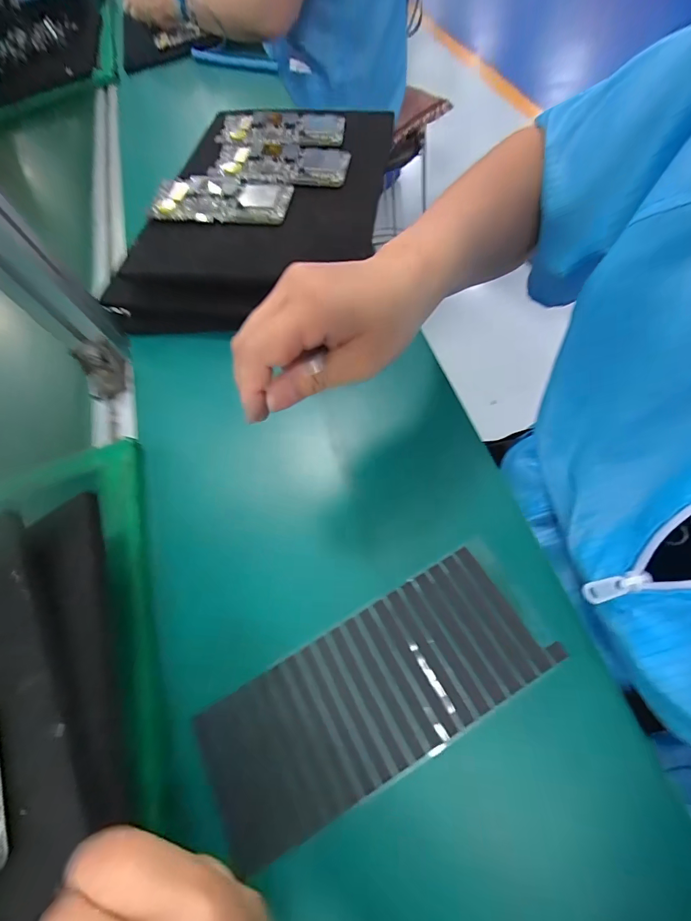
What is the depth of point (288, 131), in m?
0.473
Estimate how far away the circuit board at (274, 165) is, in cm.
44.7
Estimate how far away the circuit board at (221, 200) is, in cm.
41.5
